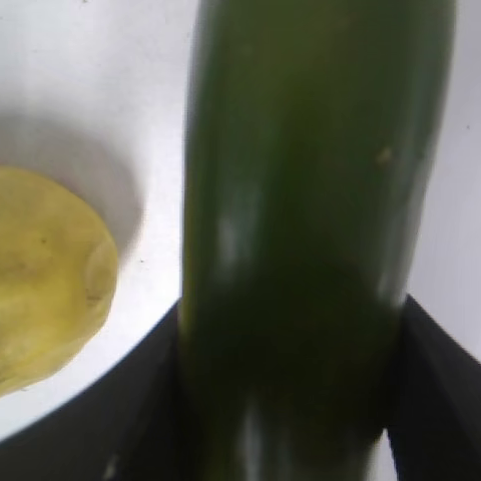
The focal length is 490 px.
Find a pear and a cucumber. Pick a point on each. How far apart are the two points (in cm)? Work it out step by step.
Pear: pixel (33, 282), depth ~ 13.3 cm
Cucumber: pixel (314, 230), depth ~ 7.3 cm
Gap across the image ~ 7.4 cm
Depth gap = 13.3 - 7.3 = 6.0 cm
Total distance = sqrt(gap across the image**2 + depth gap**2) = sqrt(7.4**2 + 6.0**2) = 9.5 cm
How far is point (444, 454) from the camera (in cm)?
7.3
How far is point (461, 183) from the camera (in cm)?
18.4
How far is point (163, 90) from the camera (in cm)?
16.3
